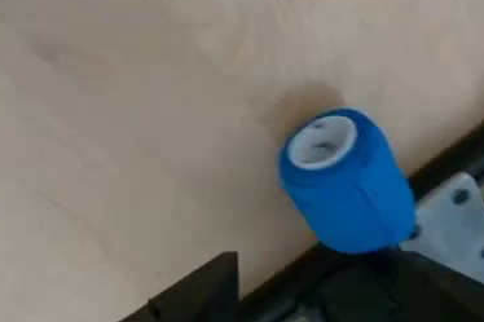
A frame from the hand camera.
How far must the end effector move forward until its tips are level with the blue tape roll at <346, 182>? 5.7 centimetres.
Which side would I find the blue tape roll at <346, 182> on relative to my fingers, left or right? Right.
